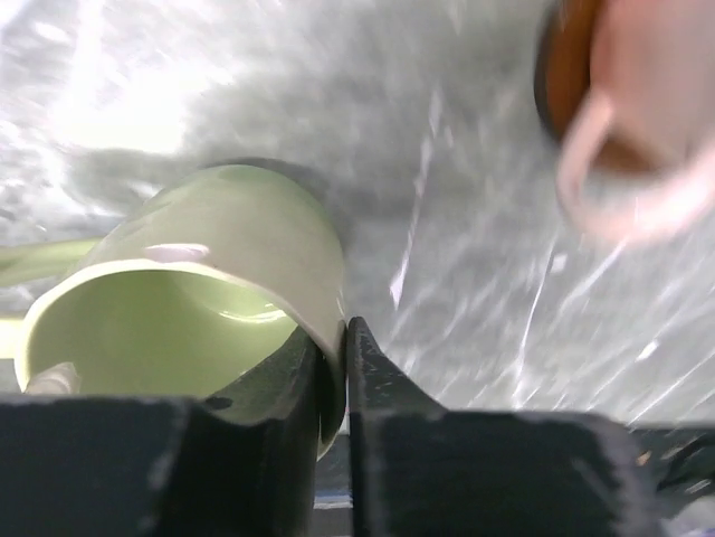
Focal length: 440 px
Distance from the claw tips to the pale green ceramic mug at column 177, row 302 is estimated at 7.8 cm.
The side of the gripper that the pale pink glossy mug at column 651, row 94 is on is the right.
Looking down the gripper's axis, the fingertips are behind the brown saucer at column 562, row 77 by 8.8 cm.
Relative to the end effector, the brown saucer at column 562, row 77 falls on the right.
